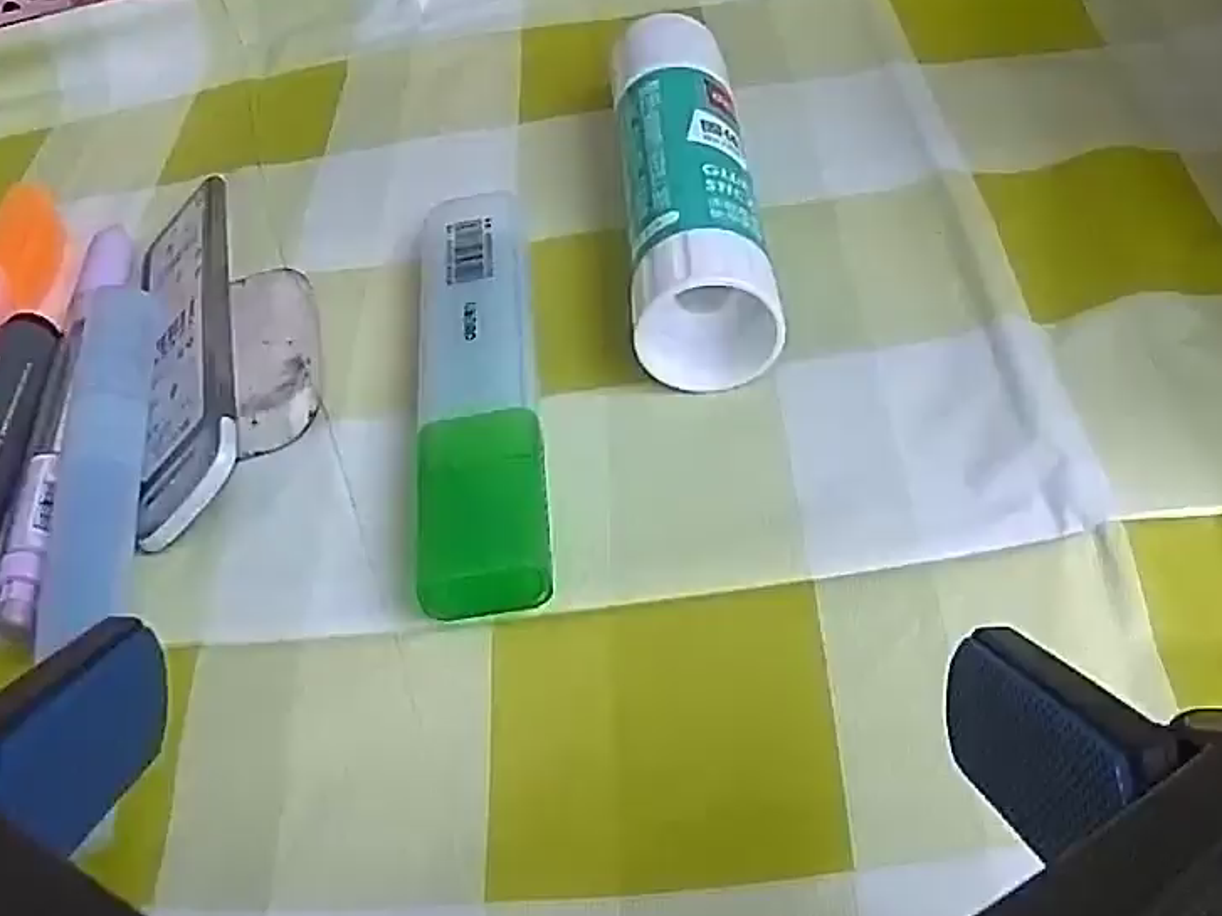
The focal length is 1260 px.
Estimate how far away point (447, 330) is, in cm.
25.8
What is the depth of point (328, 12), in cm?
40.3
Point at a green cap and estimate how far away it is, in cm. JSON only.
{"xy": [483, 542], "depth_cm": 21.5}
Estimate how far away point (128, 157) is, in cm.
37.4
